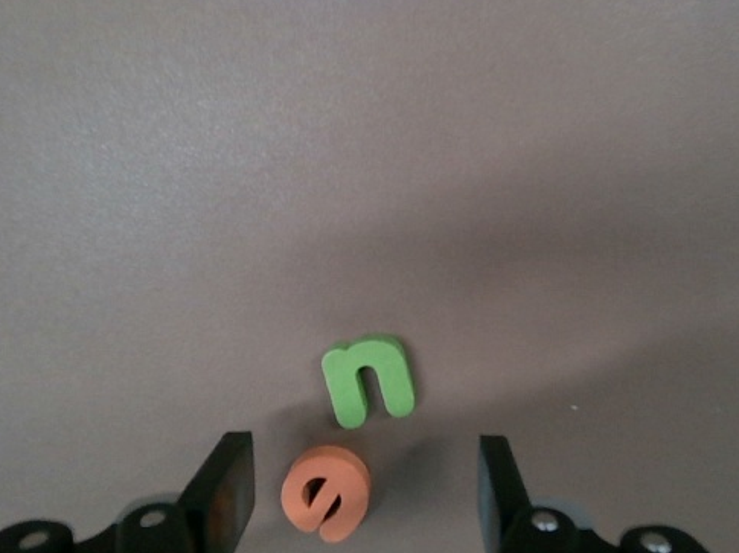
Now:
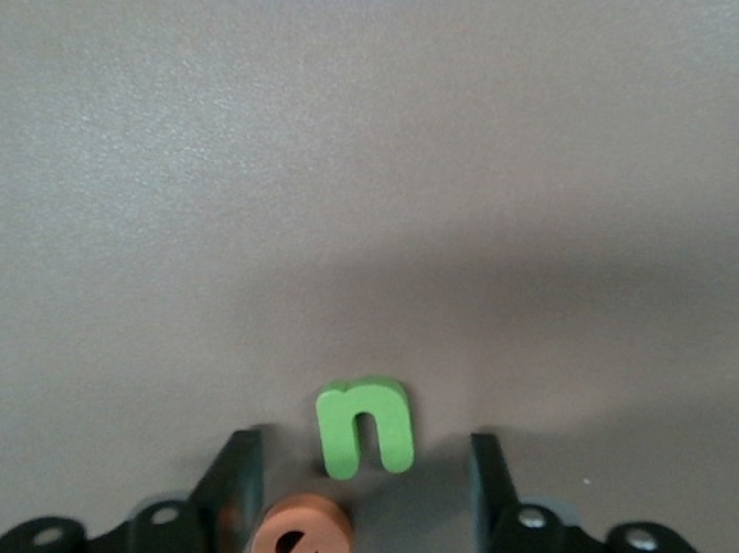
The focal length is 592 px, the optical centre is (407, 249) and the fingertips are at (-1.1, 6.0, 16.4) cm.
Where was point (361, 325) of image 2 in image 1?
[355, 289]
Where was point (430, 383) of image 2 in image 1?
[423, 334]
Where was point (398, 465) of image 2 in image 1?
[402, 410]
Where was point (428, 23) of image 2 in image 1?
[382, 7]
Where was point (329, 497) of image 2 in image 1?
[344, 445]
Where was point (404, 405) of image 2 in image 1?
[401, 357]
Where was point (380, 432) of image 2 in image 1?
[381, 382]
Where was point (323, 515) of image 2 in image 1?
[341, 462]
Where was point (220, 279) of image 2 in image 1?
[223, 263]
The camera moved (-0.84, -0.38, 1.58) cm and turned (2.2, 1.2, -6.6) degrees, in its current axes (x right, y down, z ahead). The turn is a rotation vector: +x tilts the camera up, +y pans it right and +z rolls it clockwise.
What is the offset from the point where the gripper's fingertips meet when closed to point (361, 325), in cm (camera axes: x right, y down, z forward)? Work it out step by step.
In image 1: (355, 289)
Lens distortion: small
With the camera's turn undone = (355, 289) rotated by (-2.2, -1.2, 6.6) degrees = (337, 305)
Shift in x = 337 - 361 = -24 px
Pixels from centre = 337 - 407 = -70 px
Depth = (focal length * move right - pixels from centre * move ahead) / shift = (592 * (-0.84) - (-70) * 1.58) / (-24) = (-497.28 - (-110.6)) / (-24) = -386.68 / (-24) = 16.1 cm
Right of the camera = (x - centre x) * depth / focal length = (361 - 407) * 16.1 / 592 = -1.3 cm
Down from the camera = (y - centre y) * depth / focal length = (325 - 249) * 16.1 / 592 = 2.1 cm
Offset = (right, down, depth) - fingertips = (-1.3, 2.1, 16.1) - (-1.1, 6.0, 16.4) = (-0.2, -3.9, -0.3) cm
Would closing now pinch that exact spot? no
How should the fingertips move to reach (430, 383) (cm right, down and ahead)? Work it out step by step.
In image 1: (423, 334)
Lens distortion: small
With the camera's turn undone = (423, 334) rotated by (-2.2, -1.2, 6.6) degrees = (399, 358)
Shift in x = 399 - 430 = -31 px
Pixels from centre = 399 - 407 = -8 px
Depth = (focal length * move right - pixels from centre * move ahead) / shift = (592 * (-0.84) - (-8) * 1.58) / (-31) = (-497.28 - (-12.64)) / (-31) = -484.64 / (-31) = 15.6 cm
Right of the camera = (x - centre x) * depth / focal length = (430 - 407) * 15.6 / 592 = 0.6 cm
Down from the camera = (y - centre y) * depth / focal length = (383 - 249) * 15.6 / 592 = 3.5 cm
Offset = (right, down, depth) - fingertips = (0.6, 3.5, 15.6) - (-1.1, 6.0, 16.4) = (1.7, -2.5, -0.8) cm
Would closing now pinch that exact spot? no
